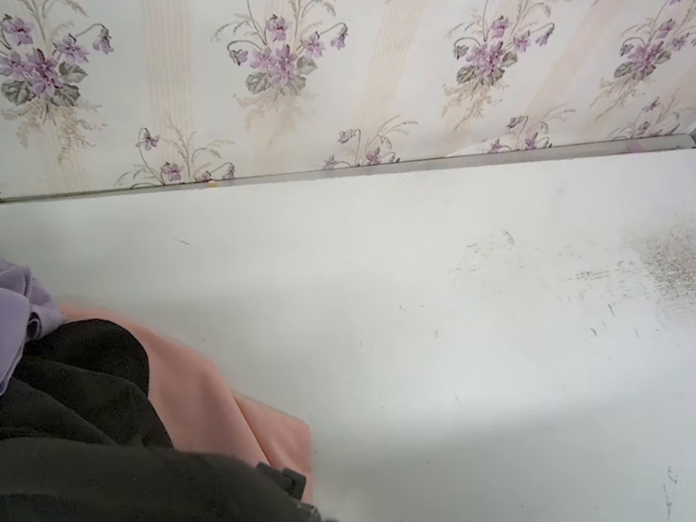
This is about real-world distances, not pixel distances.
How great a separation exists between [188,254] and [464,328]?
0.292 metres

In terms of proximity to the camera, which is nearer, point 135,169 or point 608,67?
point 135,169

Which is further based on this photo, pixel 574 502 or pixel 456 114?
pixel 456 114

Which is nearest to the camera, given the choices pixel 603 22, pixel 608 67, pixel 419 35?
pixel 419 35

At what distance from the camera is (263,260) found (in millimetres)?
518

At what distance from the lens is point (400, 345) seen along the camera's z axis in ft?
1.698

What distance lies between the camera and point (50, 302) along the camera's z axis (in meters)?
0.412

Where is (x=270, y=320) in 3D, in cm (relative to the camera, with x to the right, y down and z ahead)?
(-7.8, 5.4, 49.3)

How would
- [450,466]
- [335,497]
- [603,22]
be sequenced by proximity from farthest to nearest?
[603,22] → [450,466] → [335,497]

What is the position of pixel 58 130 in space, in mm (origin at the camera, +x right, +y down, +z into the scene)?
(-272, -114, 458)

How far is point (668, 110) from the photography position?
74.7cm

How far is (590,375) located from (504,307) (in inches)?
4.27

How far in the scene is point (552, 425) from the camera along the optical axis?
524mm

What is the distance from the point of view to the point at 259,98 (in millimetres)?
508

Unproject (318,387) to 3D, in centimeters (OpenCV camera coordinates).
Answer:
(-3.0, 11.1, 47.7)

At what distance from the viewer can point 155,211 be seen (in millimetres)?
510

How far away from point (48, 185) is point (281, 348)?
28.3 centimetres

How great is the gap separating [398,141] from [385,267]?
0.158 metres

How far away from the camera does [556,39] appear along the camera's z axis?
0.572 m

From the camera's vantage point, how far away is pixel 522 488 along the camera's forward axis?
19.25 inches

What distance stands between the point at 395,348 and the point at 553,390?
0.557ft

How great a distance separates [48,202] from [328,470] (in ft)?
1.186

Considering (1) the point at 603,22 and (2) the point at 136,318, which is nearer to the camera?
(2) the point at 136,318
